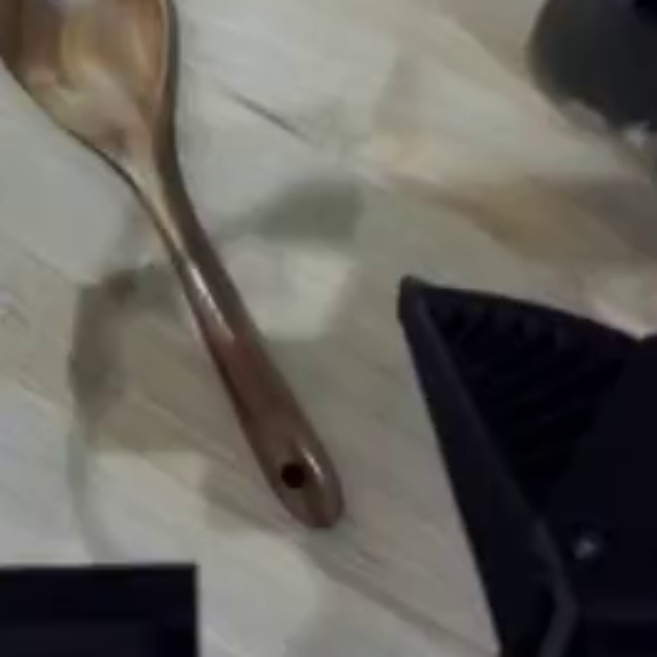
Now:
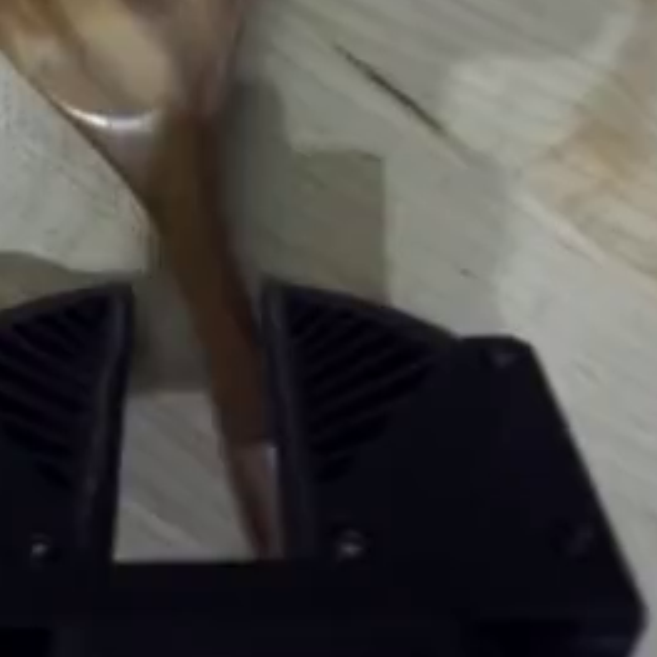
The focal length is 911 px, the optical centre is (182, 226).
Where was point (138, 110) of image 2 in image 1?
[113, 130]
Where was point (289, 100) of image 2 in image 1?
[204, 124]
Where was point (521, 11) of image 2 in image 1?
[327, 59]
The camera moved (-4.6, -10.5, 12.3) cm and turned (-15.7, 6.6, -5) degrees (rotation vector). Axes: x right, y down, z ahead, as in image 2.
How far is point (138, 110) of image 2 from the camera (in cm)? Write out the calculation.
Match in image 1: (113, 130)
Lens distortion: small
Corrected for the turn = (113, 130) rotated by (15.7, -6.6, 5) degrees = (18, -152)
Parallax in y = -152 − 110 = -262 px
Pixels from centre = -152 − 226 = -378 px
Depth = (focal length × move down − pixels from centre × move ahead) ÷ parallax = (911 × (-10.5) − (-378) × 12.3) ÷ (-262) = (-9565.5 − (-4649.4)) ÷ (-262) = -4916.1 ÷ (-262) = 18.8 cm
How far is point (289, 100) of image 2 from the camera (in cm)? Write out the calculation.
Match in image 1: (204, 124)
Lens distortion: small
Corrected for the turn = (204, 124) rotated by (15.7, -6.6, 5) degrees = (117, -147)
Parallax in y = -147 − 100 = -247 px
Pixels from centre = -147 − 226 = -373 px
Depth = (focal length × move down − pixels from centre × move ahead) ÷ parallax = (911 × (-10.5) − (-373) × 12.3) ÷ (-247) = (-9565.5 − (-4587.9)) ÷ (-247) = -4977.6 ÷ (-247) = 20.2 cm
